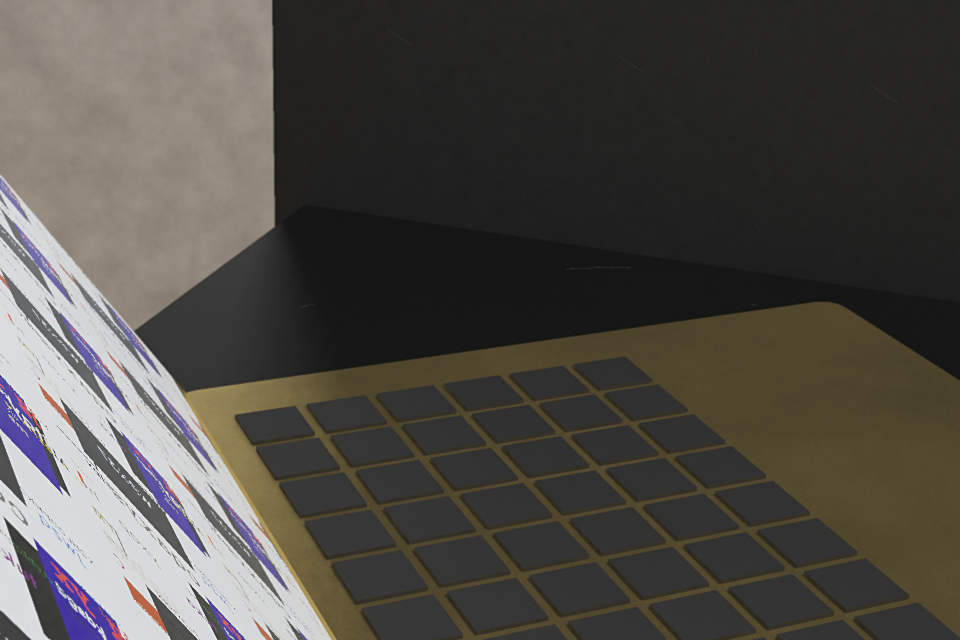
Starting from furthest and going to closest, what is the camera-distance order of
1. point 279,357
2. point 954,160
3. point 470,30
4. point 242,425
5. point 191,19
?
1. point 191,19
2. point 470,30
3. point 954,160
4. point 279,357
5. point 242,425

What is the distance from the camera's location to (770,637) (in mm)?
351

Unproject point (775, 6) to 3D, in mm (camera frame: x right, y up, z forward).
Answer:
(93, 98, 540)

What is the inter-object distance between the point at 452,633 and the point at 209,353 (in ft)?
0.580

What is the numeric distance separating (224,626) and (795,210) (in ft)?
1.237

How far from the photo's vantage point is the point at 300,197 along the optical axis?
2.033 ft

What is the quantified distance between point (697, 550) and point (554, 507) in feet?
0.119

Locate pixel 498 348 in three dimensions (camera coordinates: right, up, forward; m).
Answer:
(0.005, -0.008, 0.479)

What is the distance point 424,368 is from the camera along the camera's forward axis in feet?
1.526

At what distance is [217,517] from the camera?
0.301 metres

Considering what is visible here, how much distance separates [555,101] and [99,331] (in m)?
0.261

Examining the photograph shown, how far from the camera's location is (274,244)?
582mm

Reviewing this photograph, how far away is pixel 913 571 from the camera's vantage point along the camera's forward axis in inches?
14.83

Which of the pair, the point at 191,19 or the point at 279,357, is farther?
the point at 191,19

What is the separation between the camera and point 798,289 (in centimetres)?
56.1

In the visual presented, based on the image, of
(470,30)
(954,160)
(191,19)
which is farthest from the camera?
(191,19)

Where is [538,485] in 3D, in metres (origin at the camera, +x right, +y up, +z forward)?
(0.014, -0.039, 0.405)

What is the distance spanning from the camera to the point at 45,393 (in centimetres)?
22.1

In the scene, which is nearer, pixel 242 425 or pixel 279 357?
pixel 242 425

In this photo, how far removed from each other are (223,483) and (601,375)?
0.138 m

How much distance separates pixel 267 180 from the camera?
7.954 ft

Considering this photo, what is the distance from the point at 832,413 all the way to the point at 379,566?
0.465ft

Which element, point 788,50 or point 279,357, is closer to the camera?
point 279,357
